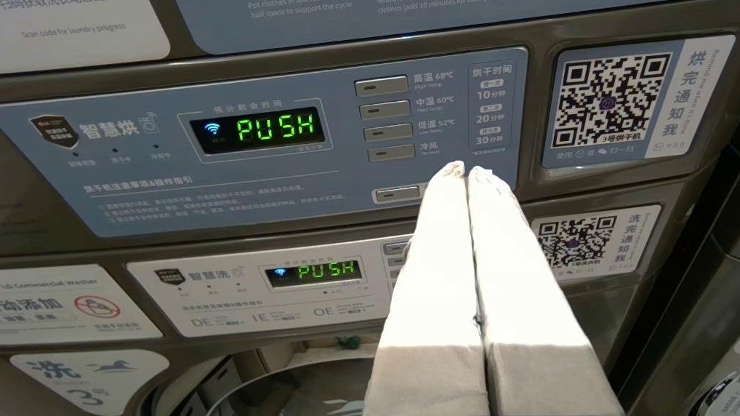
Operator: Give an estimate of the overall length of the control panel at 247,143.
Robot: 28 cm
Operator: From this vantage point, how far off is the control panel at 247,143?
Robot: 27 cm
